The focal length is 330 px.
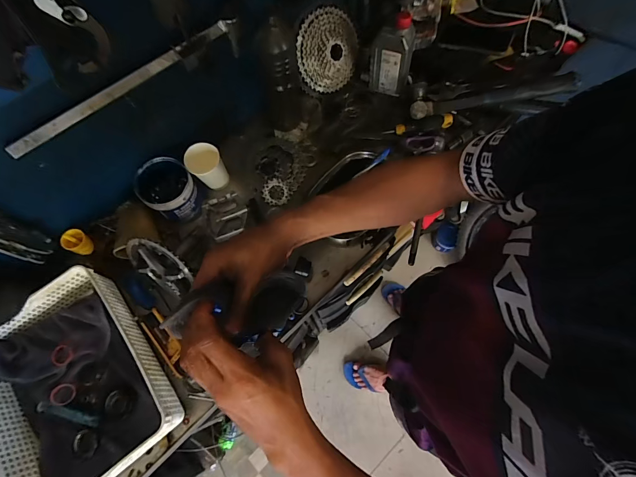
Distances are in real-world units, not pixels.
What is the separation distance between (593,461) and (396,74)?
725 mm

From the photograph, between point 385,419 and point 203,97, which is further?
point 385,419

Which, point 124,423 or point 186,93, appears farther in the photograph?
point 186,93

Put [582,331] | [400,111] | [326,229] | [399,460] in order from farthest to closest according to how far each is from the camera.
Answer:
[399,460] > [400,111] > [326,229] > [582,331]

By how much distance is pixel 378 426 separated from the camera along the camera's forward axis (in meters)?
1.293

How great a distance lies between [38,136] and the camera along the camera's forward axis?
459mm

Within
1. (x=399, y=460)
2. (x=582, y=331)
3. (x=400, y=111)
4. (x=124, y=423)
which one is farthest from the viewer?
(x=399, y=460)

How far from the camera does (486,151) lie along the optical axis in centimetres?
34.5

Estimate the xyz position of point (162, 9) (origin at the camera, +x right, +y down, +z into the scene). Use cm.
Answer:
(-22.7, -33.4, 47.7)

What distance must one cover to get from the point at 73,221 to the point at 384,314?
1.172m

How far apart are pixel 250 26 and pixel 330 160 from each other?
29.4 cm

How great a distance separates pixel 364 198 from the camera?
1.330 feet

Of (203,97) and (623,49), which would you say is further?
(623,49)

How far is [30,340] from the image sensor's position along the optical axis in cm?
57.5

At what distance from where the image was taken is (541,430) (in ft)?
0.725

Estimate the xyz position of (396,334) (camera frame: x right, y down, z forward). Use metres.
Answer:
(0.139, 0.169, 0.578)

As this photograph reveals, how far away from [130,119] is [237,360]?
21.78 inches

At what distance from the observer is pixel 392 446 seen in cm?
125.7

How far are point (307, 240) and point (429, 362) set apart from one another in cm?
21.9

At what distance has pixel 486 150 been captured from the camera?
0.347 m

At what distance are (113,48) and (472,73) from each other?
0.714 m

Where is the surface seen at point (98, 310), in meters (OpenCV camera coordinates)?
(-0.384, 0.126, 0.574)

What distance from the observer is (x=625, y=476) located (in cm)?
17.4
